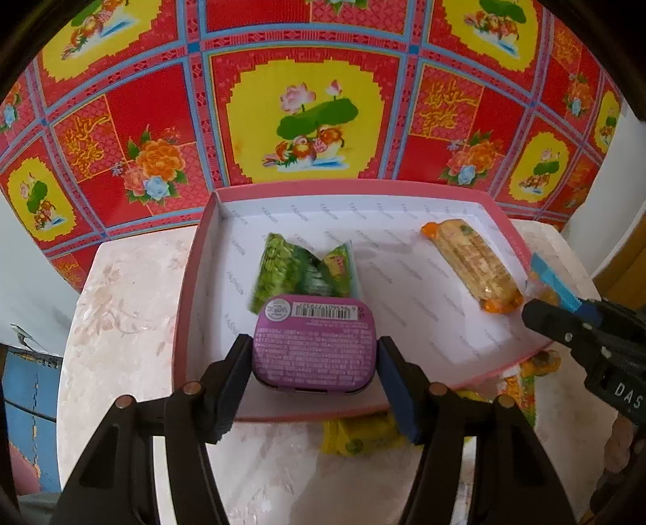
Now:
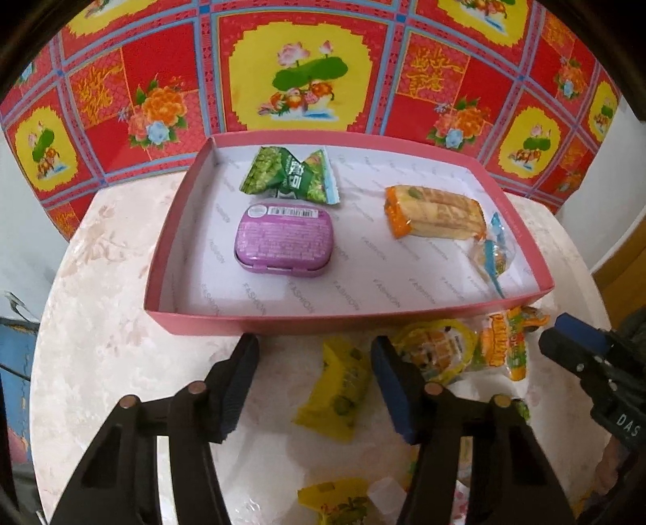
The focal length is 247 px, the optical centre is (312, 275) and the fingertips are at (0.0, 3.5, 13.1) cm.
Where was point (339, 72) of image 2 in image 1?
[349, 116]
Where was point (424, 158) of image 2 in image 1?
[437, 198]
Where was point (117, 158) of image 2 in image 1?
[116, 213]
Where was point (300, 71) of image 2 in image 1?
[307, 117]
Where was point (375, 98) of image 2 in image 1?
[387, 141]
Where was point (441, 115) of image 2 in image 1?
[454, 152]
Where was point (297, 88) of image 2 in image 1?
[304, 136]
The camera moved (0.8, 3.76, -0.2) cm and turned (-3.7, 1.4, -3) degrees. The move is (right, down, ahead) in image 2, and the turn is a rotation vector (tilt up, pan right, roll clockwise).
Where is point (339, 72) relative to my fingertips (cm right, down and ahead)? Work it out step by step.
In image 1: (349, 116)
Lens distortion: too large to triangulate
Depth by eye ≈ 15.0 cm
Right of the camera ≈ 2.2 cm
Down from the camera ≈ -16.4 cm
From the fingertips = (right, down, depth) − fingertips = (2.2, -16.4, 15.0) − (0.0, 3.5, 13.1) = (2.2, -19.9, 1.9) cm
Would closing now pinch that exact spot? no
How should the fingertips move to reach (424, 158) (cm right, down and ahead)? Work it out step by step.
In image 1: (437, 198)
Lens distortion: too large to triangulate
Depth by eye ≈ 22.1 cm
Right of the camera ≈ 11.9 cm
Down from the camera ≈ -12.4 cm
From the fingertips = (right, down, depth) − fingertips = (11.9, -12.4, 22.1) − (0.0, 3.5, 13.1) = (11.9, -15.9, 9.0) cm
Would closing now pinch that exact spot? no
